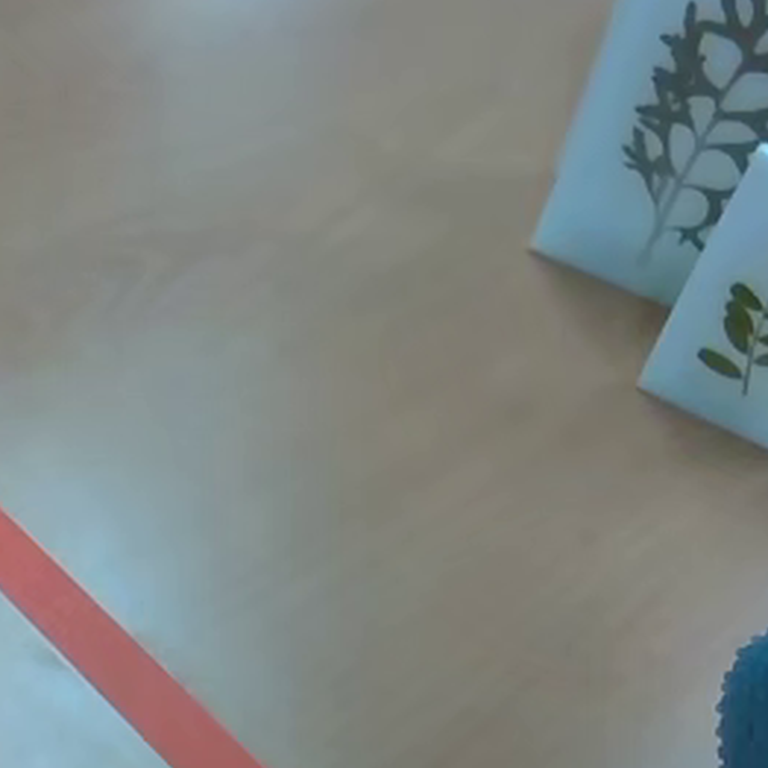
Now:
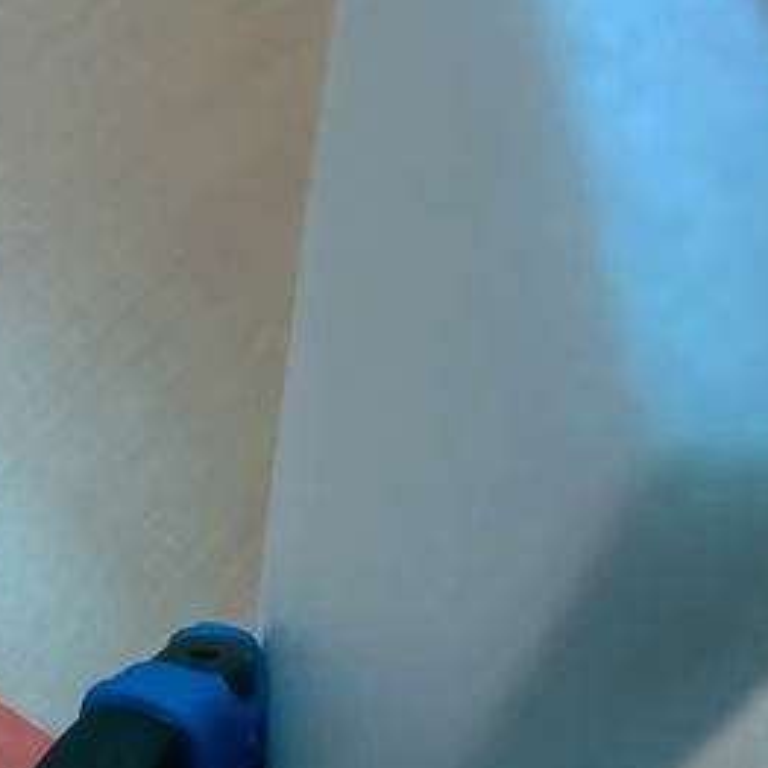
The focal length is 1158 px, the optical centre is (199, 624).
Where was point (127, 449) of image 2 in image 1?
[304, 603]
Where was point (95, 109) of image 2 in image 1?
[323, 402]
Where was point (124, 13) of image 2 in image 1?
[351, 344]
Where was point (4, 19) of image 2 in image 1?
[280, 334]
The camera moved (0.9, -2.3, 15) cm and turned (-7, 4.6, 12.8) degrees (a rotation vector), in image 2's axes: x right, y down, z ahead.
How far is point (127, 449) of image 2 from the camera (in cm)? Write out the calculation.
In image 1: (304, 603)
Lens distortion: small
Corrected for the turn = (304, 603) rotated by (7, -4.6, -12.8) degrees = (189, 449)
Shift in x = 189 - 127 = 62 px
Pixels from centre = 189 - 199 = -10 px
Depth = (focal length * move right - pixels from centre * move ahead) / shift = (1158 * 0.9 - (-10) * 15) / 62 = (1042.2 - (-150)) / 62 = 1192.2 / 62 = 19.2 cm
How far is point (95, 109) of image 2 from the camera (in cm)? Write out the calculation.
In image 1: (323, 402)
Lens distortion: small
Corrected for the turn = (323, 402) rotated by (7, -4.6, -12.8) degrees = (163, 241)
Shift in y = 241 - 109 = 132 px
Pixels from centre = 241 - 624 = -383 px
Depth = (focal length * move down - pixels from centre * move ahead) / shift = (1158 * (-2.3) - (-383) * 15) / 132 = (-2663.4 - (-5745)) / 132 = 3081.6 / 132 = 23.3 cm
